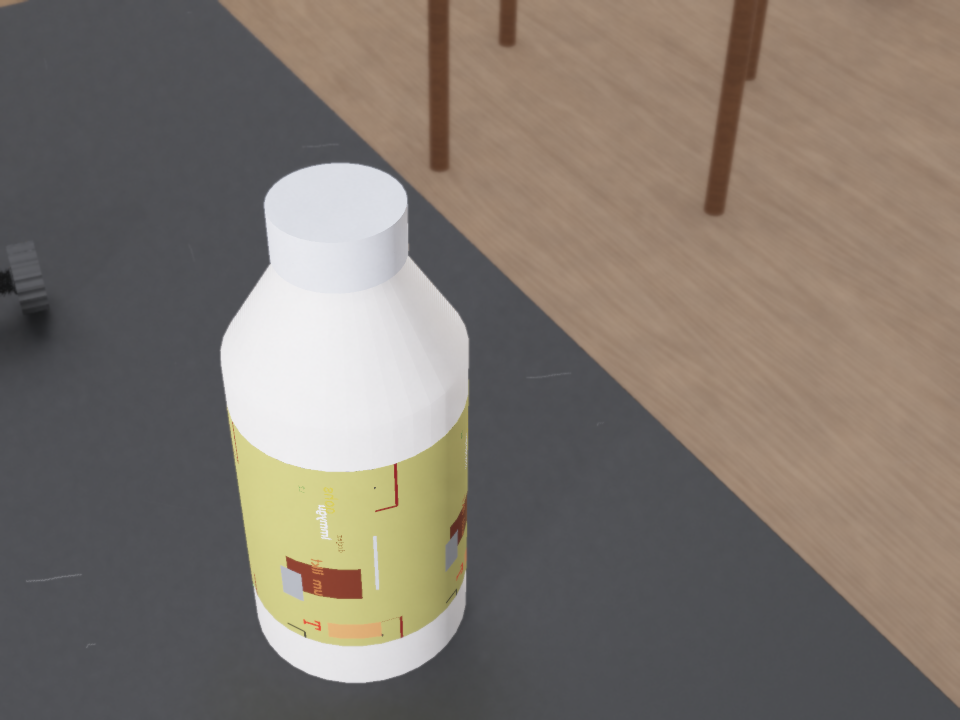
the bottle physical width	5 cm
